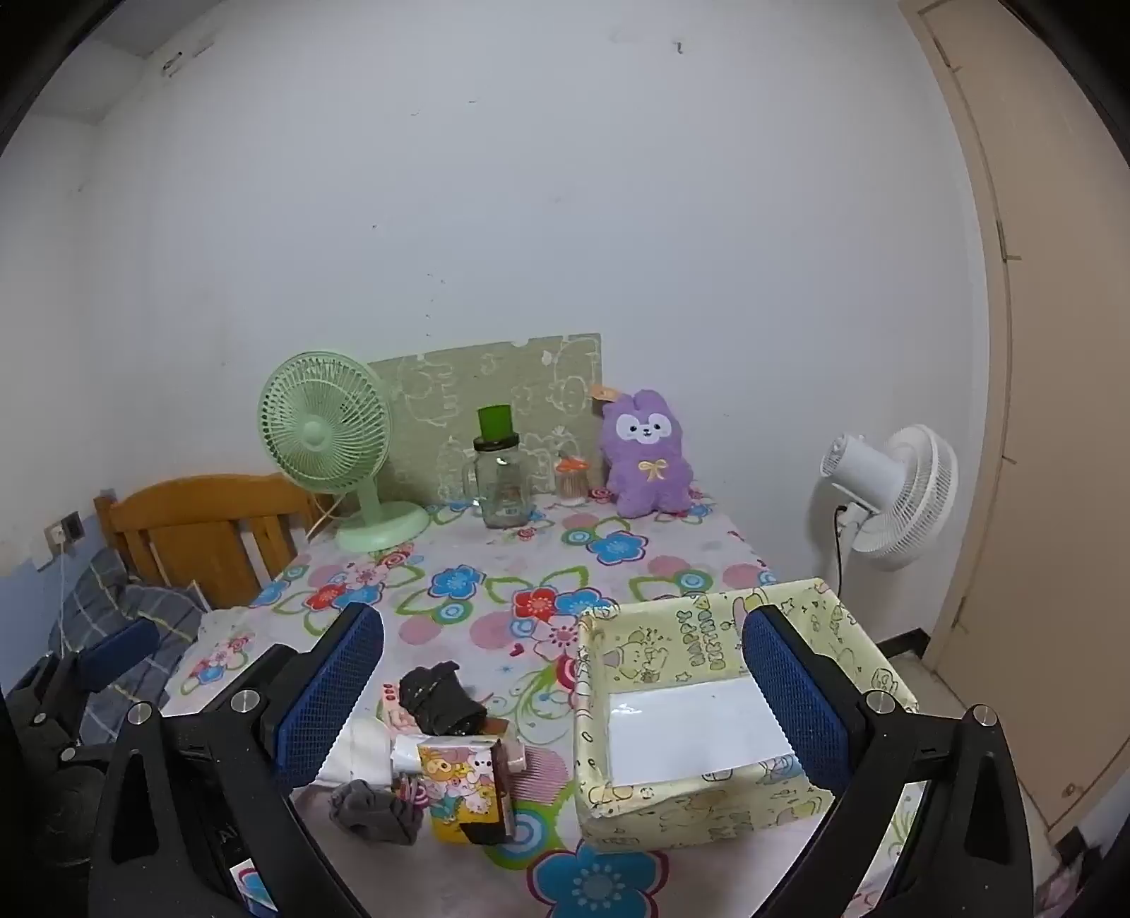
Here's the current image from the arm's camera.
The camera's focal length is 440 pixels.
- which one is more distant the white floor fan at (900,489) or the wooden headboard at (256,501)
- The wooden headboard
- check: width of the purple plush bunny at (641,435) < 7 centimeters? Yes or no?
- No
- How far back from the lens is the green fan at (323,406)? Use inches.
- Roughly 20.7 inches
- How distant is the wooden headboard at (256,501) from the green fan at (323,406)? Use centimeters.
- Roughly 43.1 centimeters
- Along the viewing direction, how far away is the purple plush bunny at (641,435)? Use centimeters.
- Roughly 68.0 centimeters
